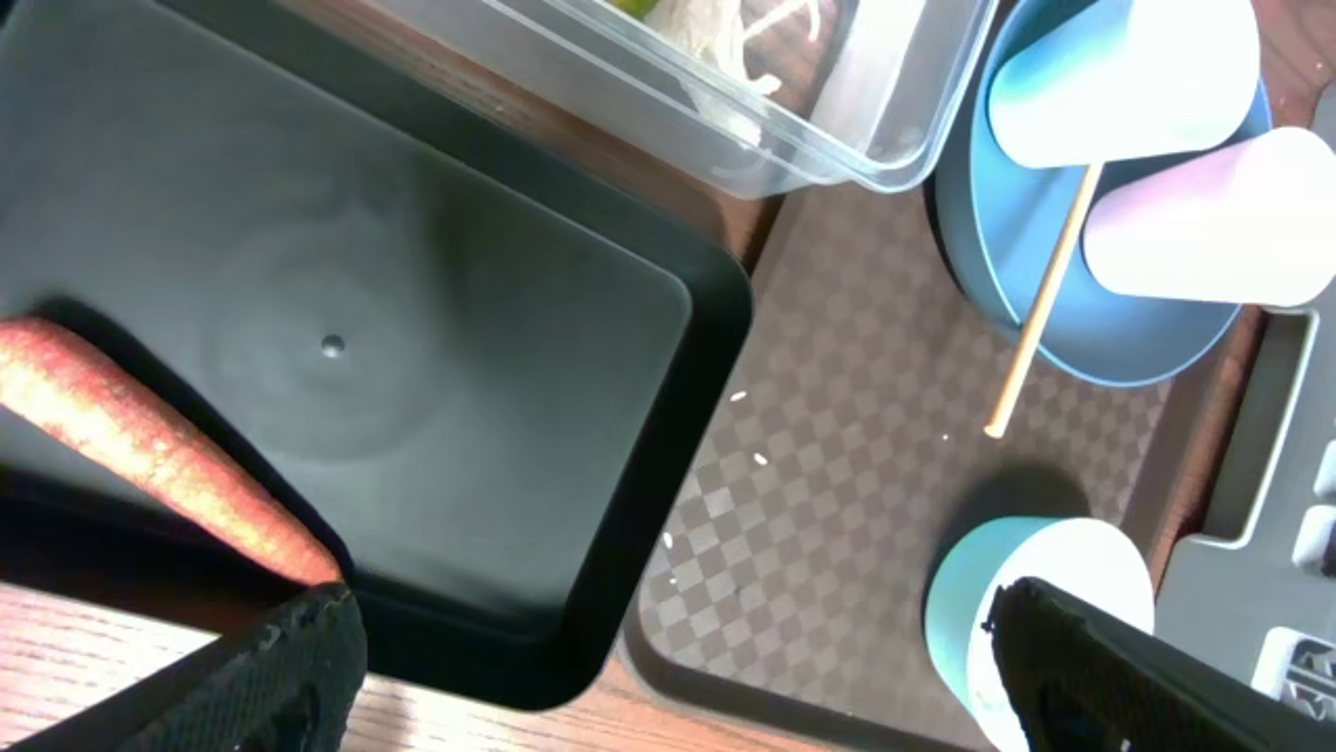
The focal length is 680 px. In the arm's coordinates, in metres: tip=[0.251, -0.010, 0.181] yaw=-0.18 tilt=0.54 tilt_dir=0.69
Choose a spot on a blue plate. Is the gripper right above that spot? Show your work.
Blue plate: at (1124, 341)
Spot straight below the gripper: (500, 435)
Offset right in the image: about 0.314 m
Offset up in the image: about 0.042 m
Image right, in the arm's axes = (cos(yaw), sin(yaw)) = (cos(-0.18), sin(-0.18)) = (0.984, -0.179)
Image up, in the arm's axes = (-sin(yaw), cos(yaw)) = (0.179, 0.984)
Move = offset right * image right + offset up * image up = 0.314 * (0.984, -0.179) + 0.042 * (0.179, 0.984) = (0.316, -0.015) m
New position = tip + move = (0.251, -0.010) + (0.316, -0.015) = (0.567, -0.025) m
Distance to move = sqrt(0.316^2 + (-0.015)^2) = 0.316 m
Lined up (within 0.02 m)? 0.316 >= 0.02, so no
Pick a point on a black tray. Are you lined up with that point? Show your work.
Black tray: at (428, 322)
Spot straight below the gripper: (500, 435)
Offset right in the image: about -0.027 m
Offset up in the image: about 0.045 m
Image right, in the arm's axes = (cos(yaw), sin(yaw)) = (cos(-0.18), sin(-0.18)) = (0.984, -0.179)
Image up, in the arm's axes = (-sin(yaw), cos(yaw)) = (0.179, 0.984)
Move = offset right * image right + offset up * image up = -0.027 * (0.984, -0.179) + 0.045 * (0.179, 0.984) = (-0.019, 0.049) m
New position = tip + move = (0.251, -0.010) + (-0.019, 0.049) = (0.232, 0.039) m
Distance to move = sqrt((-0.019)^2 + 0.049^2) = 0.053 m
Lined up (within 0.02 m)? 0.053 >= 0.02, so no
